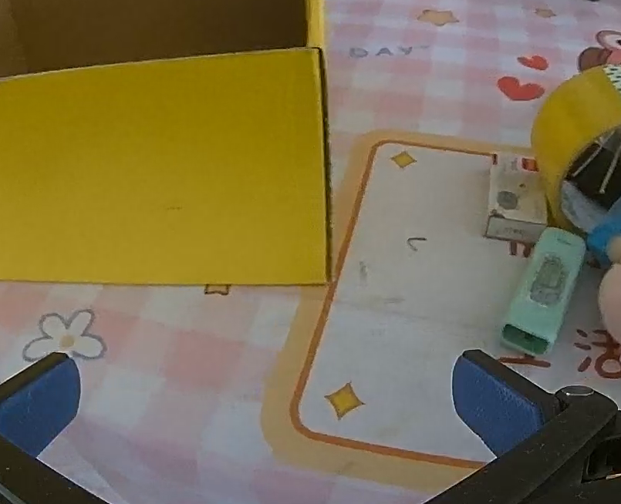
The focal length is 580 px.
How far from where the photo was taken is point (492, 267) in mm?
265

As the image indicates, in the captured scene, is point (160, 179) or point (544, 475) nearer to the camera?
point (544, 475)

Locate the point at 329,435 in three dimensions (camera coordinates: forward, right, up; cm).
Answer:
(21.2, 0.8, -7.0)

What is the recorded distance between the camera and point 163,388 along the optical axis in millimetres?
228

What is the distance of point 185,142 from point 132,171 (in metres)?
0.026

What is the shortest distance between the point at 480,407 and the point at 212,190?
0.446 ft

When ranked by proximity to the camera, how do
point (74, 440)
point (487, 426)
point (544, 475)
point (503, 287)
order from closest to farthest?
point (544, 475), point (487, 426), point (74, 440), point (503, 287)

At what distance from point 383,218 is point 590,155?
12.0 cm

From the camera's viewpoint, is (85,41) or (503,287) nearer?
(503,287)

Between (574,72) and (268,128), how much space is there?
304mm

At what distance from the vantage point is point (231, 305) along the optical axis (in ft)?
0.839

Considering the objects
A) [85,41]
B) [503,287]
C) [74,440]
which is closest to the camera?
[74,440]

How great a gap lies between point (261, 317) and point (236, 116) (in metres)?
0.095

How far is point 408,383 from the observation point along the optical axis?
0.741ft

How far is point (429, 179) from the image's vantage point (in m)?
0.311

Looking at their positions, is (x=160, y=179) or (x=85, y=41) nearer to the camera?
(x=160, y=179)

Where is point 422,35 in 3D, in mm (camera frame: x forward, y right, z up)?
(431, 91, 170)

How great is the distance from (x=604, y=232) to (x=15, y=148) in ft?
0.839

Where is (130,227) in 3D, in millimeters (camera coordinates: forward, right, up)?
(235, -76, 10)

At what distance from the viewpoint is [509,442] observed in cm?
11.1

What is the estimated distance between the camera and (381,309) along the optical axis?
252mm

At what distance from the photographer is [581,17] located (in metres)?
0.461

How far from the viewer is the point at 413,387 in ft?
0.739
